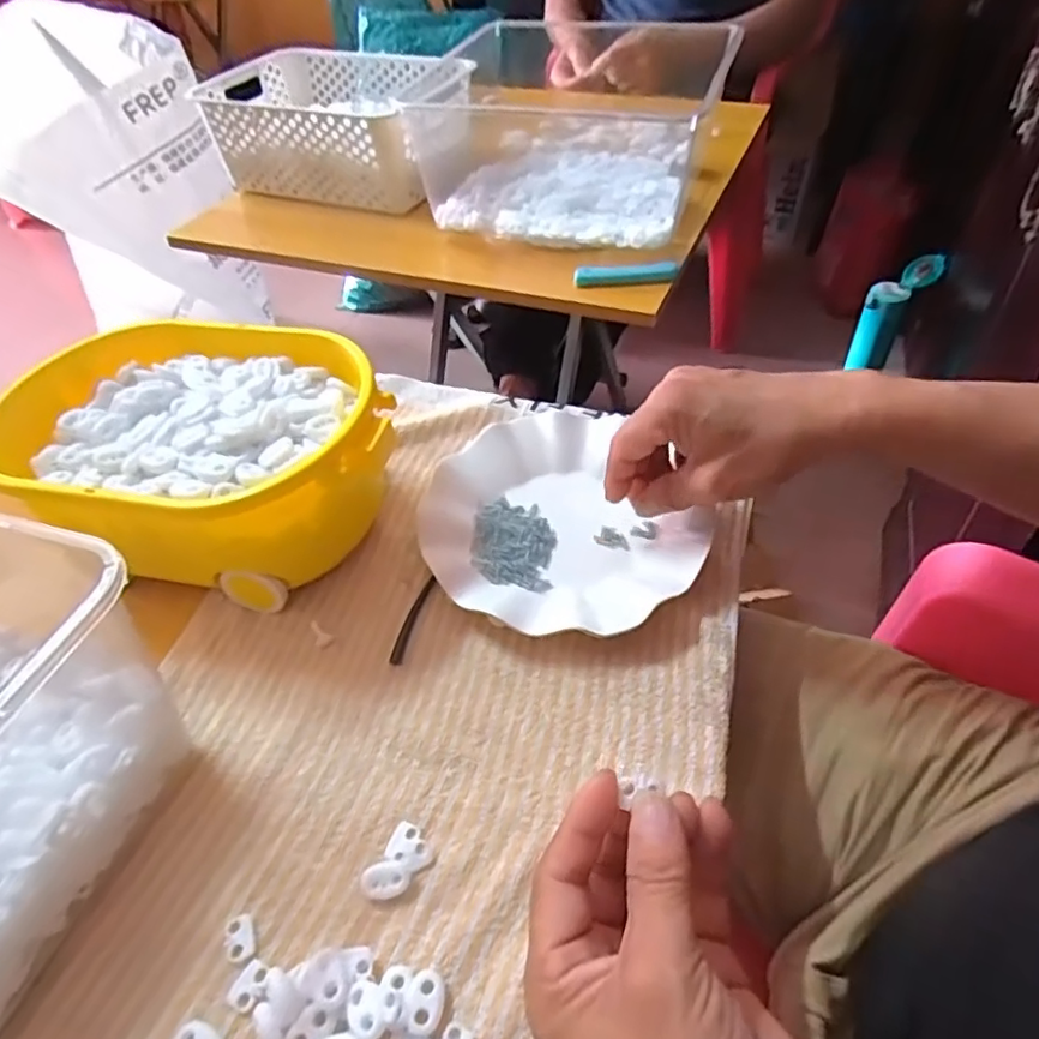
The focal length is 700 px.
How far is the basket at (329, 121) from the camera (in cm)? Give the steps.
Endpoints: (193, 92), (423, 198)
Actual size ≈ 30.9 cm
Apparent size = √((423 - 193)² + (198 - 92)²) = 253 px
Depth = focal length × actual size / apparent size = 700 × 30.9 / 253 = 85.5 cm
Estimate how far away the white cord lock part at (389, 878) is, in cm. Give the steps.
Endpoints: (359, 879), (412, 879)
Actual size ≈ 2.4 cm
Apparent size = 412 - 359 = 53 px
Depth = focal length × actual size / apparent size = 700 × 2.4 / 53 = 31.7 cm
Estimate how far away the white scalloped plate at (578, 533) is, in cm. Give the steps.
Endpoints: (416, 518), (714, 518)
Actual size ≈ 19.1 cm
Apparent size = 714 - 416 = 298 px
Depth = focal length × actual size / apparent size = 700 × 19.1 / 298 = 44.9 cm
